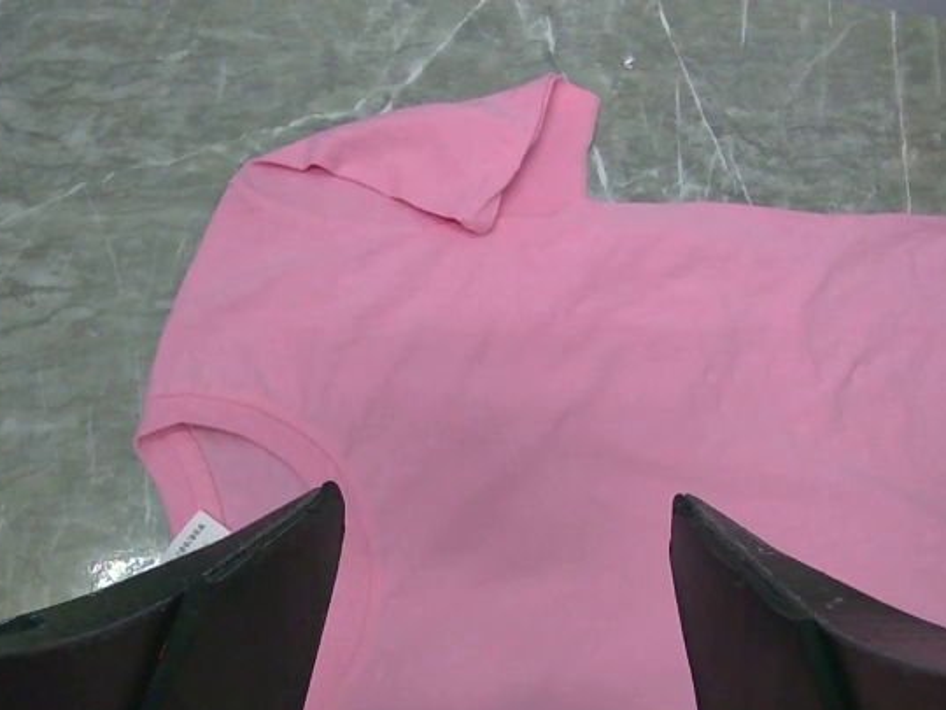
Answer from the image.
Which vertical edge of the frame is not the closest one to the marble located at <120, 109>, left or right?
=> right
Sweeping sideways from the photo's centre, which direction gets you to the marble located at <120, 109> before you hit the edge, left or right?
=> left
